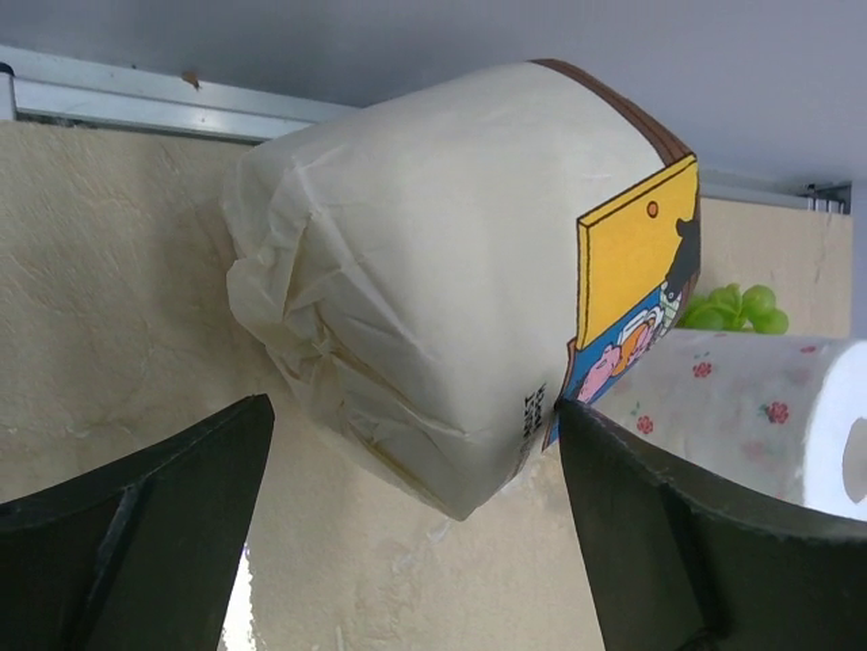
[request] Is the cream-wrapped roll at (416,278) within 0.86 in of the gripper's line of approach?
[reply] No.
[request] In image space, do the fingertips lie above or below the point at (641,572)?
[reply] Above.
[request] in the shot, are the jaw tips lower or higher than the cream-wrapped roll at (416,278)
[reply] Lower.
